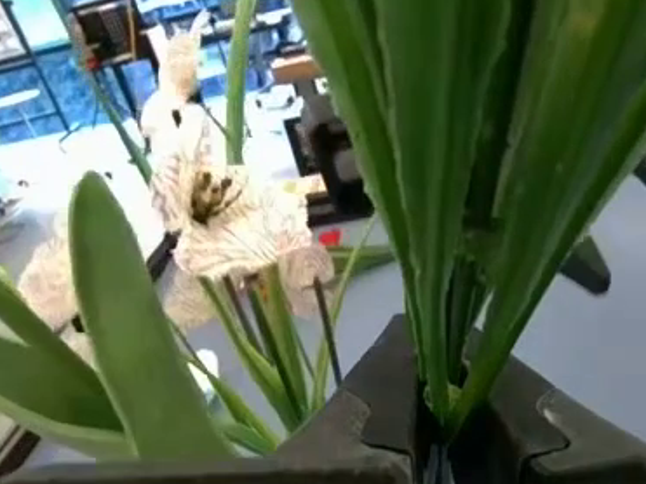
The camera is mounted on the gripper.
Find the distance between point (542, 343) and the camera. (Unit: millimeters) 447 millimeters
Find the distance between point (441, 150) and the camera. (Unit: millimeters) 64 millimeters
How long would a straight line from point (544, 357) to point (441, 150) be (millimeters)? 416 millimeters
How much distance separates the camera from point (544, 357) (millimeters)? 432 millimeters
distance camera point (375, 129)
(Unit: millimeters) 69 millimeters
